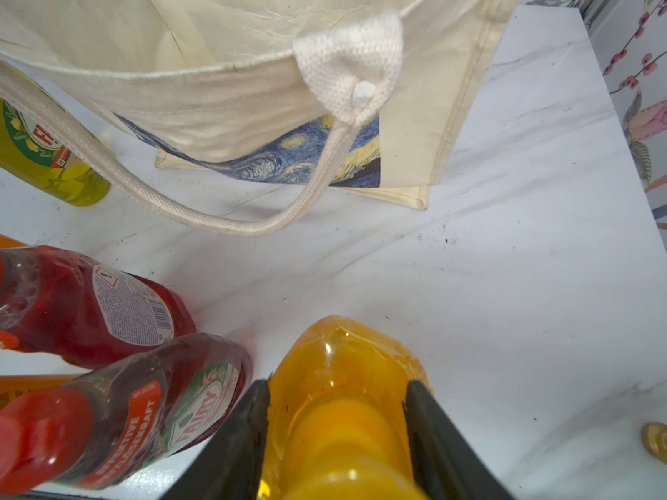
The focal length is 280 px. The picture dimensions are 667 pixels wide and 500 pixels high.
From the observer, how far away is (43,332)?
154 mm

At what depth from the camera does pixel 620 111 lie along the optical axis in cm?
45.5

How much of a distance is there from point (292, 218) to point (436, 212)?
213 millimetres

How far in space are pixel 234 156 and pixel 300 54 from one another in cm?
10.0

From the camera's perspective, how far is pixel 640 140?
421 millimetres

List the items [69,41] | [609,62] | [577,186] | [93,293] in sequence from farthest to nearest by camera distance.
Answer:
[609,62]
[577,186]
[69,41]
[93,293]

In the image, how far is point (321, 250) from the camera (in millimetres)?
335

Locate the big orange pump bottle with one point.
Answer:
(343, 359)

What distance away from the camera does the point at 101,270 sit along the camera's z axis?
215 mm

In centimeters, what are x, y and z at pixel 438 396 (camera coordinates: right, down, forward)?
(10.6, 13.7, 28.6)

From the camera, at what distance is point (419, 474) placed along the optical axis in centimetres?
7.9

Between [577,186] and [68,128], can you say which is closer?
[68,128]

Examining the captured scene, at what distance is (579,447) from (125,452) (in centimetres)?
37.0

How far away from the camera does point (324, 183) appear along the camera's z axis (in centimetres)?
17.1

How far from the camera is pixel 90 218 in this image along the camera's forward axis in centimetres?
34.7

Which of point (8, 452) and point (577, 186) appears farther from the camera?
point (577, 186)

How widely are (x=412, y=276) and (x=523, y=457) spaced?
0.614 ft

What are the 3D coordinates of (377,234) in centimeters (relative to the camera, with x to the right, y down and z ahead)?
(5.4, -1.9, 34.2)
